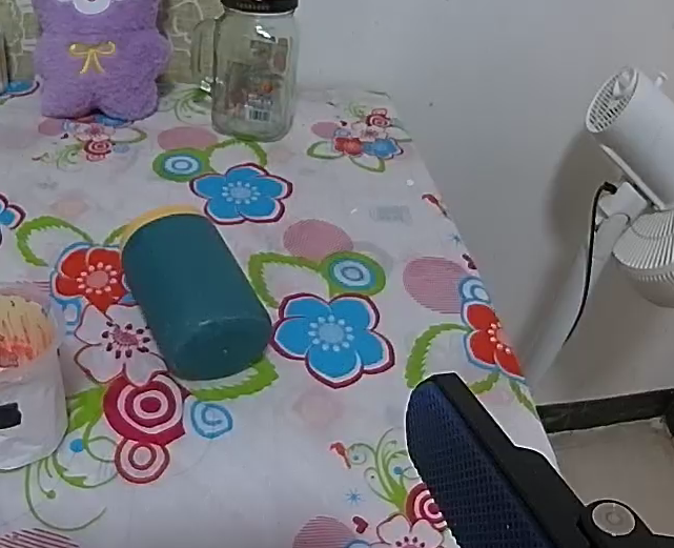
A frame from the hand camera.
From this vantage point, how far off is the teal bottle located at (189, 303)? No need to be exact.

0.35 m

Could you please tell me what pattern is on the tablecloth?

Colourful flowers and swirls

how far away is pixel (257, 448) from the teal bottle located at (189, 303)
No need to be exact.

0.09 m

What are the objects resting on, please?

A table with a covering

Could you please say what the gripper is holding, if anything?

The gripper does not appear to be holding anything.

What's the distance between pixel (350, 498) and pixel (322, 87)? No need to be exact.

0.52 m

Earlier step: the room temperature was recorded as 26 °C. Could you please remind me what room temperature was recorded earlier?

The recorded room temperature was 26 °C.

